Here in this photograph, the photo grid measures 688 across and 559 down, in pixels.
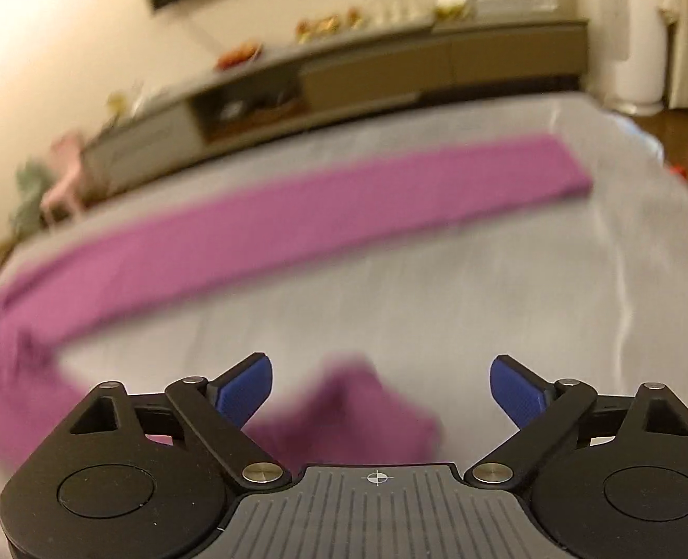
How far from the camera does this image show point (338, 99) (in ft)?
4.359

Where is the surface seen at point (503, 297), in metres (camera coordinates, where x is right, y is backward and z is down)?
(0.111, -0.256, 0.012)

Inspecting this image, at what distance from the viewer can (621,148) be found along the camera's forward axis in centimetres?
33.6

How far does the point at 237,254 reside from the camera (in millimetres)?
375

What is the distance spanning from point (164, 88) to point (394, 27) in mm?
1116

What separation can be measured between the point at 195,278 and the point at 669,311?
412 mm

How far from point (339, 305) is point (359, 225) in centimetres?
8.8

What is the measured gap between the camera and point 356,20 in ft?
4.469

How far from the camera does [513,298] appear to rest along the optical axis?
0.253 meters

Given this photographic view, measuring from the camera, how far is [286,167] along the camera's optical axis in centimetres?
48.4

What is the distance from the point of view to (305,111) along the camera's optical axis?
4.555 feet

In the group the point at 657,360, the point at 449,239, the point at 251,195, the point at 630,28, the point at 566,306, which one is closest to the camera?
the point at 657,360

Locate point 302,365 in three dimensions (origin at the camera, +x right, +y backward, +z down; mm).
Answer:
(-29, -266, 60)

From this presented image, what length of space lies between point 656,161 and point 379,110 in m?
1.233

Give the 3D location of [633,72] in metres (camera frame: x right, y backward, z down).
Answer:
(1.169, -1.093, -0.867)

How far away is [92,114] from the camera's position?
1611mm

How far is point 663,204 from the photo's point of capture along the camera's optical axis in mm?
265

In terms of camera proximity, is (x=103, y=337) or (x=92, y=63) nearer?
(x=103, y=337)

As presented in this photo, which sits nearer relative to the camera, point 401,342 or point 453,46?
point 401,342

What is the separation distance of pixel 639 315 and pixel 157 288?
43.5cm

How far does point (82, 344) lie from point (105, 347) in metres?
0.049

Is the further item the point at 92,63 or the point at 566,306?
the point at 92,63

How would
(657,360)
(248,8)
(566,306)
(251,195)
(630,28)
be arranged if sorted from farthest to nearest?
(248,8), (630,28), (251,195), (566,306), (657,360)
